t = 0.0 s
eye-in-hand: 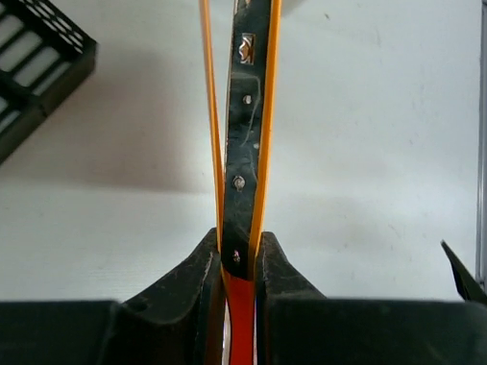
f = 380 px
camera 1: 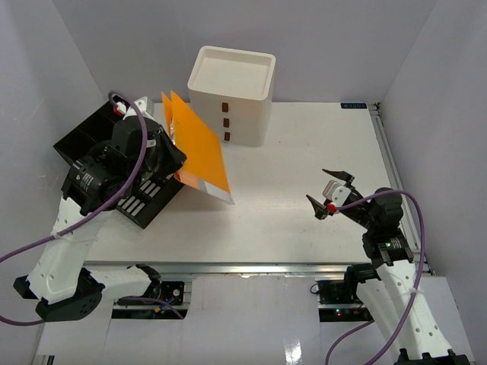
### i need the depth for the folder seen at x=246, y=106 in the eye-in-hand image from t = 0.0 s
about 0.12 m

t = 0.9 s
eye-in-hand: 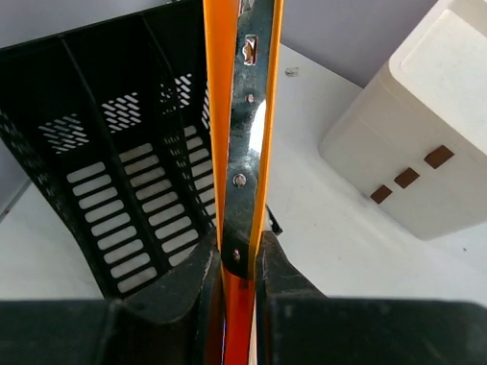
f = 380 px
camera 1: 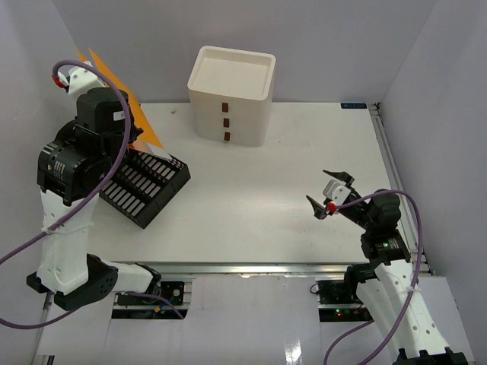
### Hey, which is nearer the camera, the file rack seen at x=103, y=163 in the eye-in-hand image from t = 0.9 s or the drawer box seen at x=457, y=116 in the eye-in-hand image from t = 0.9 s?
the drawer box

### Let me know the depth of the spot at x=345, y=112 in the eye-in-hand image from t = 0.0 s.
about 0.63 m

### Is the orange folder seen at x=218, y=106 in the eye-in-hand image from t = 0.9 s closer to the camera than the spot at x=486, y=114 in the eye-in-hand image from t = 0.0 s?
yes

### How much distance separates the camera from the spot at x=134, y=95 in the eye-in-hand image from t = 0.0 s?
about 0.50 m

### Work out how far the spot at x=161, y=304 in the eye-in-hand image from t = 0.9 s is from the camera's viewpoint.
about 0.08 m

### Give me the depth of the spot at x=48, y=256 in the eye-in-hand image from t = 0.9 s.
about 0.56 m

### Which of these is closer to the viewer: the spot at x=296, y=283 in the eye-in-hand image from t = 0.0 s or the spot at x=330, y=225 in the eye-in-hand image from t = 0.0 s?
the spot at x=296, y=283 in the eye-in-hand image from t = 0.0 s

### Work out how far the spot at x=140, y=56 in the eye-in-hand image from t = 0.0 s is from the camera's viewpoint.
about 0.50 m

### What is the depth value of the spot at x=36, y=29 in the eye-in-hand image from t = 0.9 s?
about 0.49 m

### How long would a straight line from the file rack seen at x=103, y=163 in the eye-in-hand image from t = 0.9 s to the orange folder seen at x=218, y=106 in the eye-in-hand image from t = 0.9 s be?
about 0.54 m

